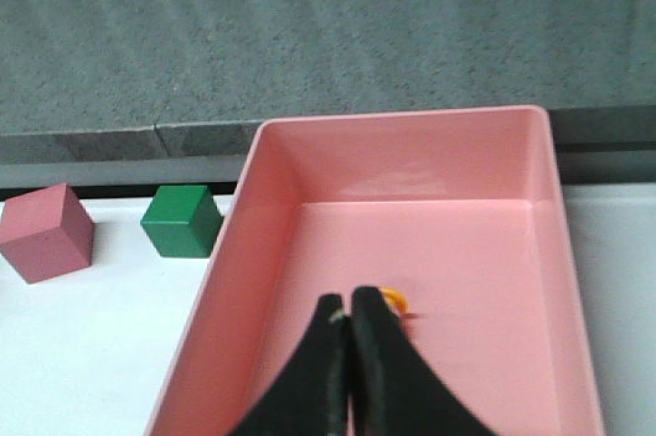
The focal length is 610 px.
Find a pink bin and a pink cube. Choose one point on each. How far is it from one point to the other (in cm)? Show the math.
Pink bin: at (438, 206), depth ≈ 55.4 cm
Pink cube: at (46, 228), depth ≈ 54.1 cm
Offset across the image ≈ 34.8 cm
Depth offset = 55.4 − 54.1 = 1.3 cm
Straight-line distance = √(offset across the image² + depth offset²) = √(34.8² + 1.3²) = 34.8 cm
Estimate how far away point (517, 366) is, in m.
0.43
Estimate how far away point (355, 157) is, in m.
0.53
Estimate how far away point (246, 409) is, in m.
0.44
